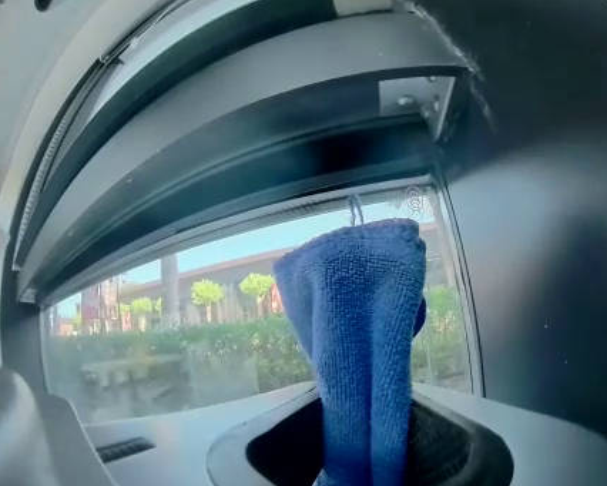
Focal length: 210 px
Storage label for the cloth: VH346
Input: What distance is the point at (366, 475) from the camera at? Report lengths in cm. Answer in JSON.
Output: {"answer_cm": 5.6}
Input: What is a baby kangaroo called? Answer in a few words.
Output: A joey
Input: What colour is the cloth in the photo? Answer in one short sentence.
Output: The cloth is blue.
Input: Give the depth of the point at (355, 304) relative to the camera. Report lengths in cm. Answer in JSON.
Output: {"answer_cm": 7.8}
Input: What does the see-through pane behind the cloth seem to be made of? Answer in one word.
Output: Glass
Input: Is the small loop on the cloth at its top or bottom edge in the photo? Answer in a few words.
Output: At the top edge
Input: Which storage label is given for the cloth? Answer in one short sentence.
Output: The storage label for the cloth is VH346.
